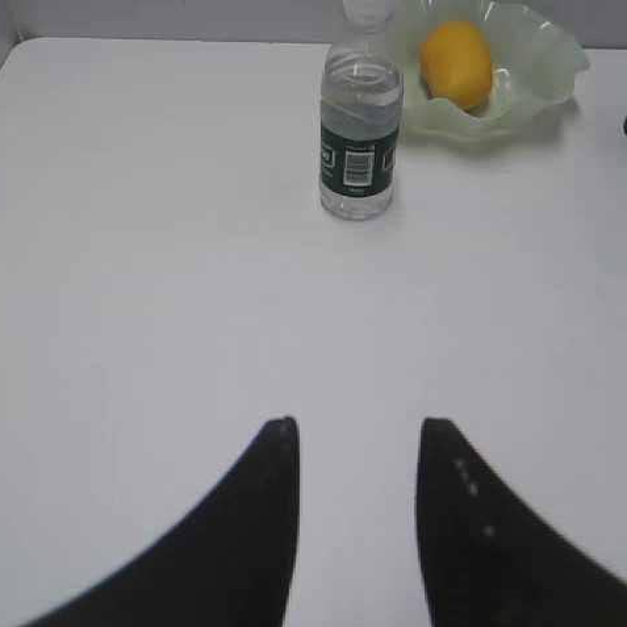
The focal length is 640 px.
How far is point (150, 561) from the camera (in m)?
0.073
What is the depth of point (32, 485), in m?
0.353
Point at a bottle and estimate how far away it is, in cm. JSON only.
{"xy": [362, 79], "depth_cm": 43.2}
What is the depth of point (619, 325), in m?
0.445
